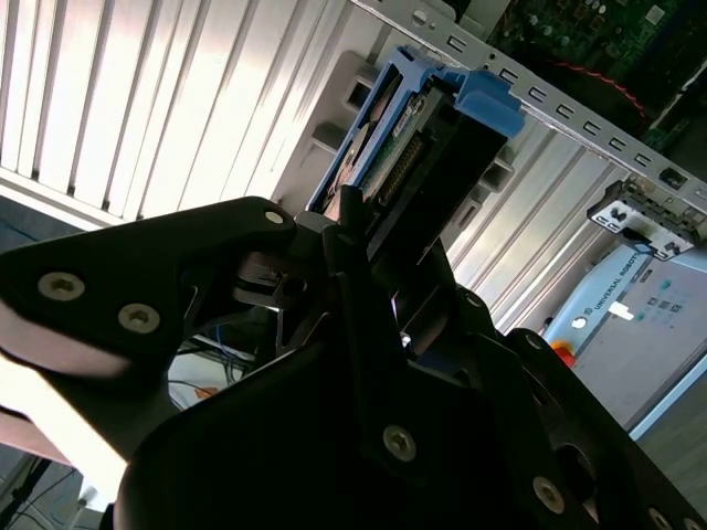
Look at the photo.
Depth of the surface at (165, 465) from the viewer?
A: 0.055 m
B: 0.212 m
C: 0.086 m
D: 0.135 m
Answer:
A
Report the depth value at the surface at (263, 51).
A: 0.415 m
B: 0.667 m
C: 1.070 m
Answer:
A
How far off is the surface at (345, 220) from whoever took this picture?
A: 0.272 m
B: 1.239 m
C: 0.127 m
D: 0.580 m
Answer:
C
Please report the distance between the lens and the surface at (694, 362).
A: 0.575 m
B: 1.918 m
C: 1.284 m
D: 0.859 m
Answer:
A
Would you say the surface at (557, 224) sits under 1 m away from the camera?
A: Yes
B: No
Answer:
A
